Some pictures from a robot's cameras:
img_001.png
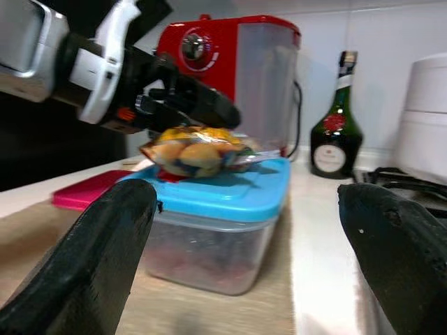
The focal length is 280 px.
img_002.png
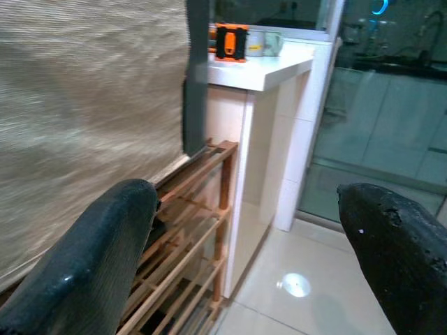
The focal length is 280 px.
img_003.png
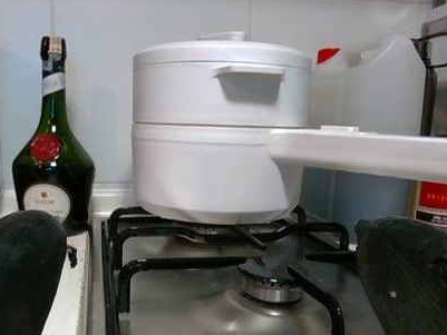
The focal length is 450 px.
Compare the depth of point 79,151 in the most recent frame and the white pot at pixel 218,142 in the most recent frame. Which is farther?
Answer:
point 79,151 in the most recent frame
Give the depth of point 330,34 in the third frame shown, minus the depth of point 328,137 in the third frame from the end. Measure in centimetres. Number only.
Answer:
20
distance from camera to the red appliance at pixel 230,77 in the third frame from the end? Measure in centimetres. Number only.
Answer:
48
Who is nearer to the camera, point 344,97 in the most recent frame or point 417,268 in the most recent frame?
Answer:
point 417,268 in the most recent frame
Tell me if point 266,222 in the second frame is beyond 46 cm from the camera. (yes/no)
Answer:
Yes
